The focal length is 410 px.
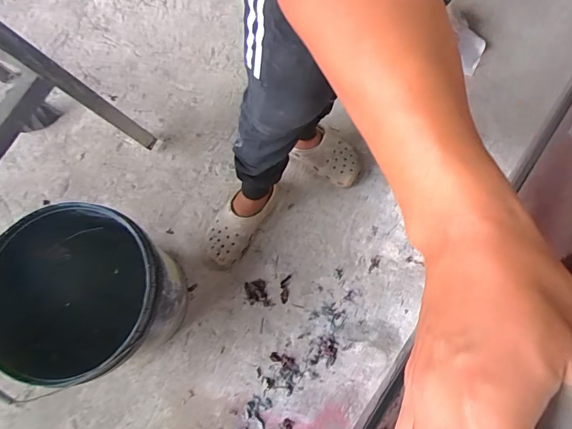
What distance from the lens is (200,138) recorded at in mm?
1126

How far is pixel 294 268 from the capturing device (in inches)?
40.01

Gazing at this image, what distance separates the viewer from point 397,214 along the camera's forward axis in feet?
3.451

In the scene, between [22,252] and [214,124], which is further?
[214,124]

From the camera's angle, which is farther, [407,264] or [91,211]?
[407,264]

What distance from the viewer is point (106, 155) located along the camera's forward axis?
1.118 meters

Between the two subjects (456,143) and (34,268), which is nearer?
(456,143)

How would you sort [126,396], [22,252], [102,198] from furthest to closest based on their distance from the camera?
[102,198], [126,396], [22,252]

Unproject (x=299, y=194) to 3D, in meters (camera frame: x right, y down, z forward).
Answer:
(0.036, -0.051, 1.073)

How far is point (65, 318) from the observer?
80.0 cm

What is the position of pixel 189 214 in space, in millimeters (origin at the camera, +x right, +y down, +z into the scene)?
(-247, -1, 1065)

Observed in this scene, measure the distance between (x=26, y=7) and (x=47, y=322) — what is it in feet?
3.412

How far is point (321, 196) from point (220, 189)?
26.1 centimetres

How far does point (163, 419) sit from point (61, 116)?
0.820 meters

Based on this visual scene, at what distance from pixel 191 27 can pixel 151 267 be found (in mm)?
837

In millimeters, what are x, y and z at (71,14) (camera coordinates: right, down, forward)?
(-651, -608, 1276)

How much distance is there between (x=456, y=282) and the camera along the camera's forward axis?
0.186 meters

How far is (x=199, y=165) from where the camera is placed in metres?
1.100

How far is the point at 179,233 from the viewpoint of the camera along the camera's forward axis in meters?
1.050

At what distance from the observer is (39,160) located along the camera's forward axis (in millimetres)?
1091

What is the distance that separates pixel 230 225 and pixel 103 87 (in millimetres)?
563

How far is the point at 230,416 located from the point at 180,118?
2.536 feet

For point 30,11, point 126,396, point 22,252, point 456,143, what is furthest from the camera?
point 30,11
